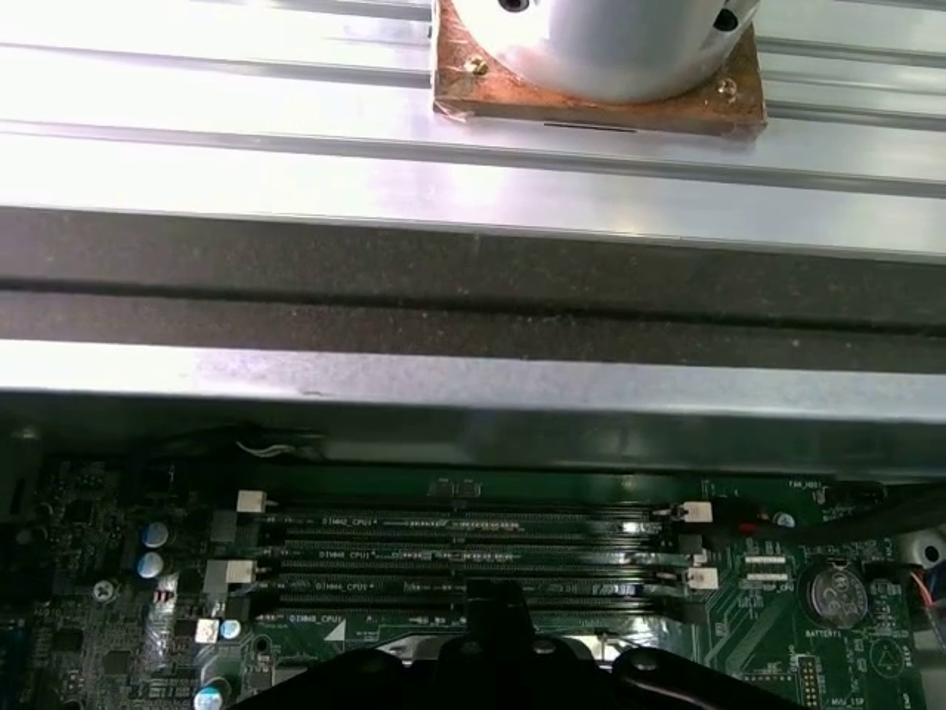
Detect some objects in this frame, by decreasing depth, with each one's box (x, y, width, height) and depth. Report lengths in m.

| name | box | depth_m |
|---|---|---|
| silver metal cylinder | [454, 0, 306, 102] | 0.242 |
| green motherboard | [0, 459, 925, 251] | 0.184 |

